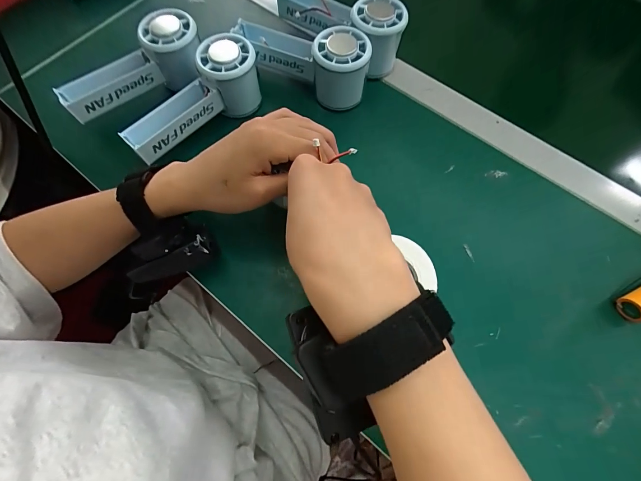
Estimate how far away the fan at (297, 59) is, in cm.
34.4
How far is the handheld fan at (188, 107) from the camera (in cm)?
31.5
